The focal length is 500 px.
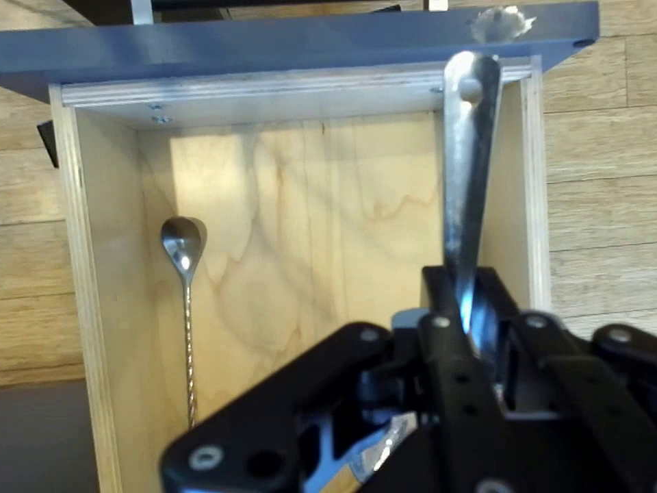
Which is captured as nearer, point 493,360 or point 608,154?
point 493,360

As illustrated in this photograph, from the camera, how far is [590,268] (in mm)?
979

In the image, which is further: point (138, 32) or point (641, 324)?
point (641, 324)

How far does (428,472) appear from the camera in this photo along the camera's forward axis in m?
0.081

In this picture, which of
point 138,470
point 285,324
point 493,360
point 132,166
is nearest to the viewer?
point 493,360

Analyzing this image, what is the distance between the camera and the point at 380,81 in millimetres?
263

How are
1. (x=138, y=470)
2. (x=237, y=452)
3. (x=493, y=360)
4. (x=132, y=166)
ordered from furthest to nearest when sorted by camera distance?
(x=132, y=166)
(x=138, y=470)
(x=493, y=360)
(x=237, y=452)

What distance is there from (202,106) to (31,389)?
73.4 cm

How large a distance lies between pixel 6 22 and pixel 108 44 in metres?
0.918

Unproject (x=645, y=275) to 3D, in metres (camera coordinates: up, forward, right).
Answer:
(-0.059, 0.979, 0.645)

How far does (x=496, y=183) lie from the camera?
1.029 ft

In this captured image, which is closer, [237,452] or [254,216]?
[237,452]

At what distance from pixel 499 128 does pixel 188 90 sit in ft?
0.592

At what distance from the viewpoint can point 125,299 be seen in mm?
326

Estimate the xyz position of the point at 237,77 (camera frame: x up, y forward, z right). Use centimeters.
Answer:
(8.7, 26.5, -4.6)

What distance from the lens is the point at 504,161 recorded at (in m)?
0.298

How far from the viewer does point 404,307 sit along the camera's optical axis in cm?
37.2

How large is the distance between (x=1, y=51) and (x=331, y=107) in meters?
0.167

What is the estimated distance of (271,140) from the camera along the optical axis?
361 millimetres

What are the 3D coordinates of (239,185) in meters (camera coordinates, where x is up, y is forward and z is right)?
(0.043, 0.366, -0.063)

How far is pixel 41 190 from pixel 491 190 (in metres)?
0.914

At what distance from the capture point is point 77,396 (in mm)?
789

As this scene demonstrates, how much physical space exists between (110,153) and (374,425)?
0.264 m
